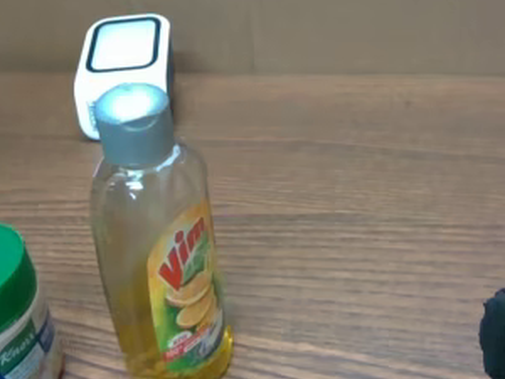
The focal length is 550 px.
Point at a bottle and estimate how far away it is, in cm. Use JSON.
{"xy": [154, 240], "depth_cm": 22.7}
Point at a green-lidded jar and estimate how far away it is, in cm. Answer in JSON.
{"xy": [0, 354], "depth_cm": 25.2}
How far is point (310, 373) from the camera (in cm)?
28.2
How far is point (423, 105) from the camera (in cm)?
53.4
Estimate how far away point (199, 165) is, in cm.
24.5
